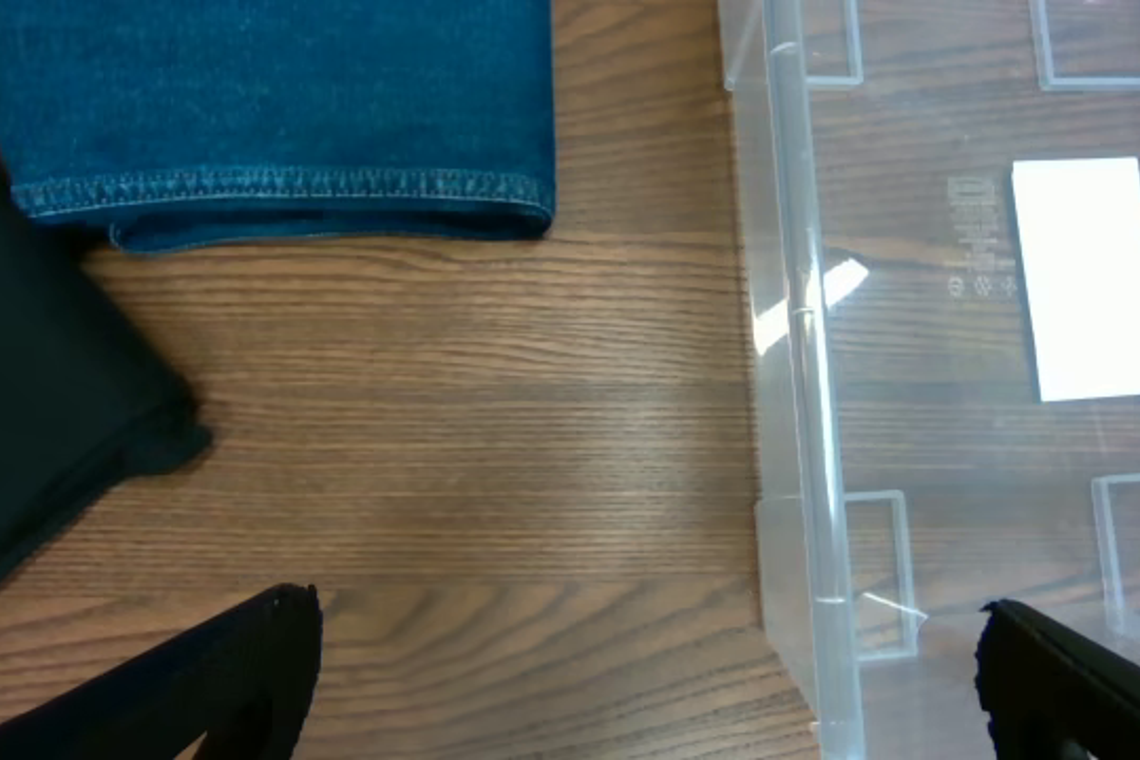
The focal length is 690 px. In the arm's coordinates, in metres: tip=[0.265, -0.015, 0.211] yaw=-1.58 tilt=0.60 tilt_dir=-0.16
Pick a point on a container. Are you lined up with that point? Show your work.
Container: pixel (1119, 507)
Spot straight below the gripper: (594, 519)
Offset right in the image ≈ 0.261 m
Offset up in the image ≈ 0.005 m
Image right, in the arm's axes = (cos(yaw), sin(yaw)) = (cos(-1.58), sin(-1.58)) = (-0.009, -1.000)
Image up, in the arm's axes = (-sin(yaw), cos(yaw)) = (1.000, -0.009)
Move = offset right · image right + offset up · image up = 0.261 · (-0.009, -1.000) + 0.005 · (1.000, -0.009) = (0.003, -0.261) m
New position = tip + move = (0.265, -0.015) + (0.003, -0.261) = (0.268, -0.276) m
Distance to move = √(0.003² + (-0.261)²) = 0.261 m
Lined up (within 0.02 m)? 0.261 ≥ 0.02, so no
